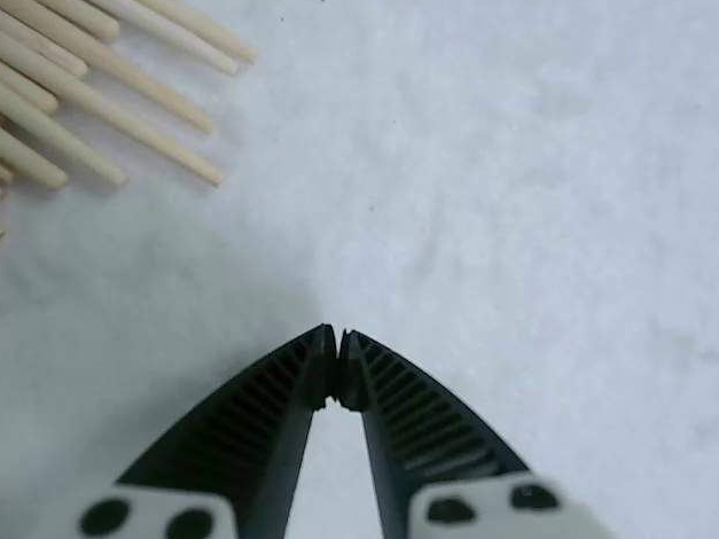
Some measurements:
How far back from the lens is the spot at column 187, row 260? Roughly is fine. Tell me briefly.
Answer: The spot at column 187, row 260 sits 5in from the camera.
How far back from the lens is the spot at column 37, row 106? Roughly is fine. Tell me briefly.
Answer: The spot at column 37, row 106 sits 5in from the camera.
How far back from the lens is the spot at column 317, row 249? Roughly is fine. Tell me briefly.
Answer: The spot at column 317, row 249 sits 6in from the camera.
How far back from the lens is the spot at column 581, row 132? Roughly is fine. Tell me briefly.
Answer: The spot at column 581, row 132 sits 6in from the camera.
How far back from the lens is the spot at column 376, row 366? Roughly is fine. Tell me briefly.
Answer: The spot at column 376, row 366 sits 4in from the camera.
